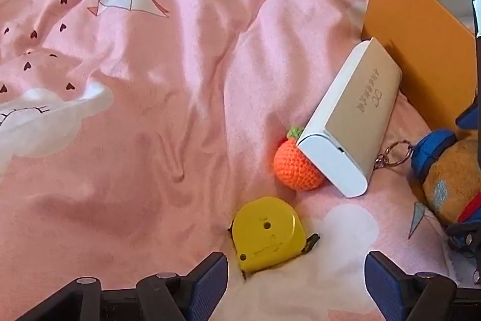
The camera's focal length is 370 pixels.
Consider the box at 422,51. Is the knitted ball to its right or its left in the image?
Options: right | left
left
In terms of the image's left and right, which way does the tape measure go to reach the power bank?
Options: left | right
right
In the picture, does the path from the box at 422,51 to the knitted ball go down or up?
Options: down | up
down
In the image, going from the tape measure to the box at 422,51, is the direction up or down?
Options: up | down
up
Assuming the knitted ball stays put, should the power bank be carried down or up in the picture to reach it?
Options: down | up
down
